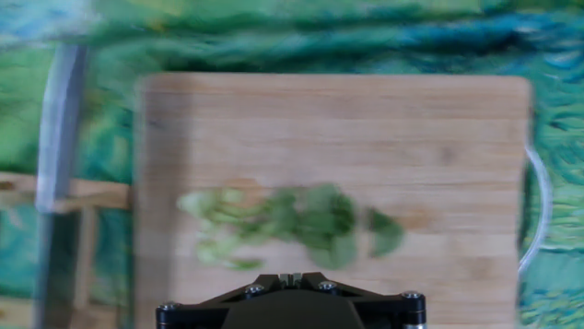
> What depth does the camera see pixel 403,68 at?
0.375 m.
> I want to know how far pixel 27,208 is from the camera.
0.371 m.
> From where this photo was taken, how far away is pixel 286,204?
0.357 m.
> What's the distance to pixel 12,246 from the camera position?
0.373 m.
> Between pixel 403,68 and pixel 354,253, what's the distance?
0.171 m.
> Looking at this photo, what's the depth of pixel 417,165?
0.365 m.
> Less than 0.1 m from the camera: is that where pixel 166,197 is? Reply YES or NO.
NO.
> I'd like the distance from the camera to pixel 354,253.
0.364 m.
